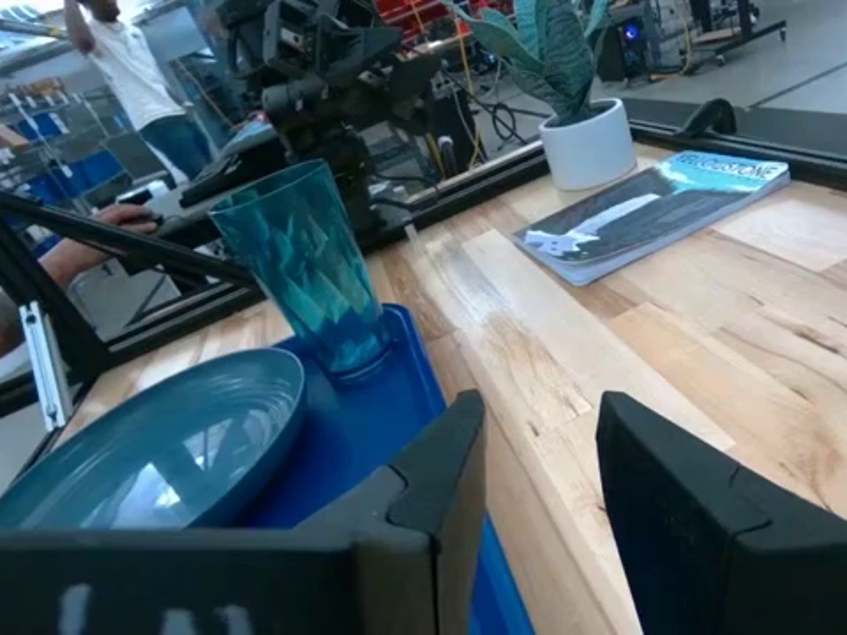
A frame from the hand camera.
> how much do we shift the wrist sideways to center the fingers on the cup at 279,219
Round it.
left 15 centimetres
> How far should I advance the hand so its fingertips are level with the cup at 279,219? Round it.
~28 centimetres
